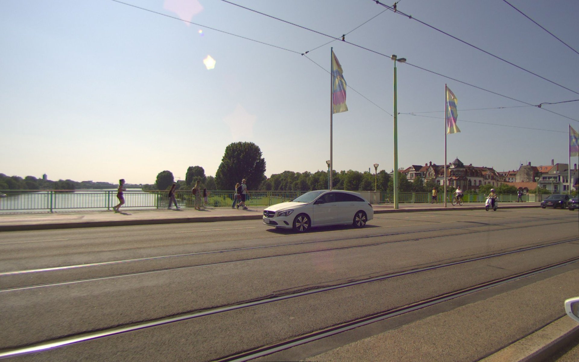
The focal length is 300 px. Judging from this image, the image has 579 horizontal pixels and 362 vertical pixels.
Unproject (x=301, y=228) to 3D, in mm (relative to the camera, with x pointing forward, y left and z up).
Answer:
(10722, -337, -1561)

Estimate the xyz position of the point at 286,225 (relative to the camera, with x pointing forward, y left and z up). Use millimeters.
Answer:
(11862, 200, -1614)

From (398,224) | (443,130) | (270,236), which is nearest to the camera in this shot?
(270,236)

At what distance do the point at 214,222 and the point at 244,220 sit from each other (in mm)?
1570

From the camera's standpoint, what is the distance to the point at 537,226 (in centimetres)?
1104

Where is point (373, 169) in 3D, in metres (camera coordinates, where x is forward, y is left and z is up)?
(27.01, -7.46, 1.16)

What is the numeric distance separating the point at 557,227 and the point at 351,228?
7.50 metres

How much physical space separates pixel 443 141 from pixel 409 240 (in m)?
20.2

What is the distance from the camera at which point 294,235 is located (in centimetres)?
833

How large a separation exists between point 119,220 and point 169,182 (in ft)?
18.1

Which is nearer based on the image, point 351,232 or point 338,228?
point 351,232

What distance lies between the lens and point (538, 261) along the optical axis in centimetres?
579

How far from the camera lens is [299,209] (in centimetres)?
1045

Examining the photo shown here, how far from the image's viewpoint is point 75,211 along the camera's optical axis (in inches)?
572

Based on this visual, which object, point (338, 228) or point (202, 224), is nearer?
point (338, 228)

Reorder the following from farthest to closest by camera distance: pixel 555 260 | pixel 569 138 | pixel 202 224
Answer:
pixel 569 138 > pixel 202 224 > pixel 555 260

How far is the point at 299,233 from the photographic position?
869cm

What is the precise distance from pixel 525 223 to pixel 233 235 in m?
11.7

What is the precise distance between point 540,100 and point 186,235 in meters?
16.8

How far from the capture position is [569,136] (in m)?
38.2

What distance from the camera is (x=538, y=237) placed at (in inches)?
336

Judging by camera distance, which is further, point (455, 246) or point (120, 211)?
point (120, 211)

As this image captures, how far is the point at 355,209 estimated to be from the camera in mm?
11477
